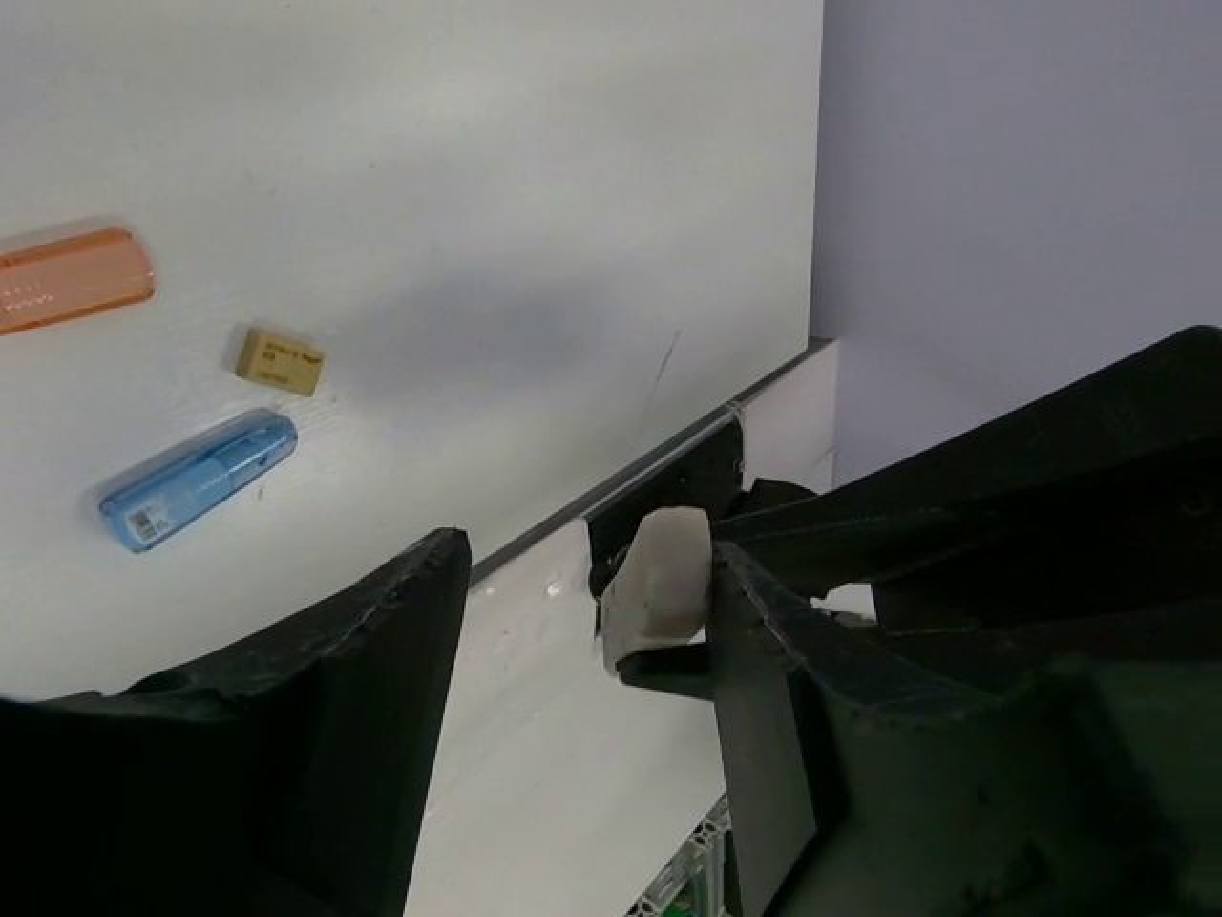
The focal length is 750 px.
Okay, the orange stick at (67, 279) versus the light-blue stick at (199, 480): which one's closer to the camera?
the orange stick

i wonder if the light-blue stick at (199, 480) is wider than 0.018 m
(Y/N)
Y

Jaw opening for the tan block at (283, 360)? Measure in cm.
2 cm

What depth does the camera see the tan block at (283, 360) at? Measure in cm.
33 cm

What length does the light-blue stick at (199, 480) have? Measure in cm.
9 cm

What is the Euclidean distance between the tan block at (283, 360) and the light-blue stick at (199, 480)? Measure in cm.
6 cm

